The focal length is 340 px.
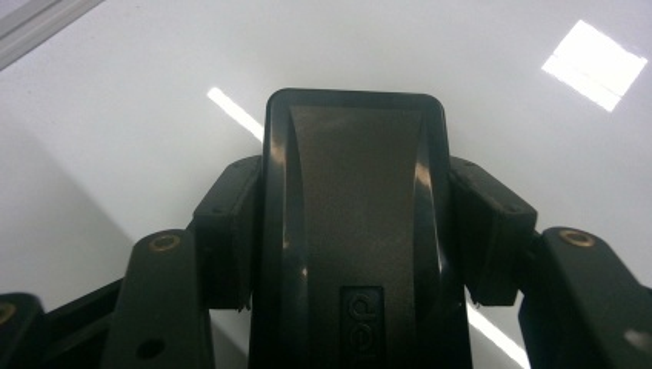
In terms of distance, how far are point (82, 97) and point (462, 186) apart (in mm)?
150

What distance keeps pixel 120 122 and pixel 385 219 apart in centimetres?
11.6

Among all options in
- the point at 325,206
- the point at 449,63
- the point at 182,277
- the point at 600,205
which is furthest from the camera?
the point at 449,63

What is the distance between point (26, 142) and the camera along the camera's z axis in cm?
12.9

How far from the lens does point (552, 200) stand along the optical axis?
0.13 m

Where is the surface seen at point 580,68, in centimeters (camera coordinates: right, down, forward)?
(11.7, -5.3, 15.2)

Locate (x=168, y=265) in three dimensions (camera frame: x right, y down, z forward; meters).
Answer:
(-0.030, 0.015, 0.063)

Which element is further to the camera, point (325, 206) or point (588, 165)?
point (588, 165)

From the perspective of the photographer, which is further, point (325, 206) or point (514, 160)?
point (514, 160)

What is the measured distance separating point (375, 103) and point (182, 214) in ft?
0.27

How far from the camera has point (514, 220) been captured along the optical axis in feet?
0.24

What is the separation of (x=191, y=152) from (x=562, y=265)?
0.12 metres

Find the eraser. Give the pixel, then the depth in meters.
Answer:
[354,223], 0.087 meters

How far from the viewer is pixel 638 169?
13.4 cm

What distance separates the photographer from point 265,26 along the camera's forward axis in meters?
0.15

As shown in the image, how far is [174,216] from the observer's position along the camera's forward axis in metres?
0.13

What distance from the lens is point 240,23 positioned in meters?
0.15

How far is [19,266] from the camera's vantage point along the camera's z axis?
116 millimetres
